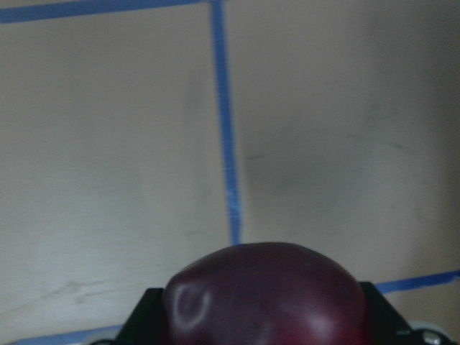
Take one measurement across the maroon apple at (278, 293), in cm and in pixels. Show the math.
True size ≈ 8.1 cm
Opposite edges: (164, 293), (362, 293)
Size in pixels = 362 - 164 = 198 px
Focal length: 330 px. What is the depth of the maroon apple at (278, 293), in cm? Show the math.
Distance = focal length · true size / size in pixels = 330 · 8.1 / 198 = 13.5 cm
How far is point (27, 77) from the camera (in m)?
0.231
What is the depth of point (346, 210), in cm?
26.1
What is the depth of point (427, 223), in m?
0.268
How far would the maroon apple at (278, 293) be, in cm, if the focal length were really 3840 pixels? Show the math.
Distance = focal length · true size / size in pixels = 3840 · 8.1 / 198 = 157.1 cm
